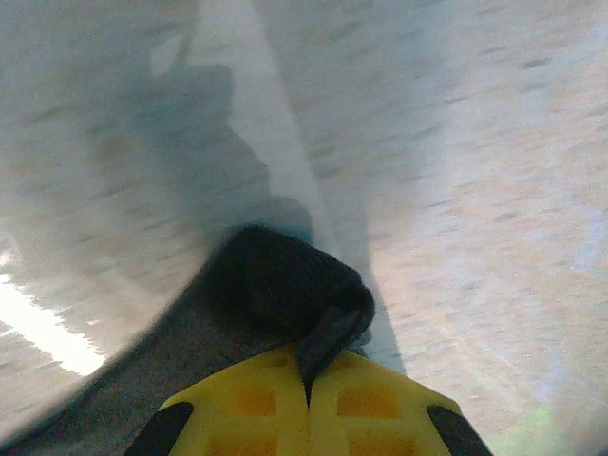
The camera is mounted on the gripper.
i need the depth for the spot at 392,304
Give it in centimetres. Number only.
12.9
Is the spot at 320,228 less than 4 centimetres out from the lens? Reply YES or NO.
NO
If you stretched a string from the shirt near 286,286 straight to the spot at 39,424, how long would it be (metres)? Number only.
0.073
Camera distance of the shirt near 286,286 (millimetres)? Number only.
84
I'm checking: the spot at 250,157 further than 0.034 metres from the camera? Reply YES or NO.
YES
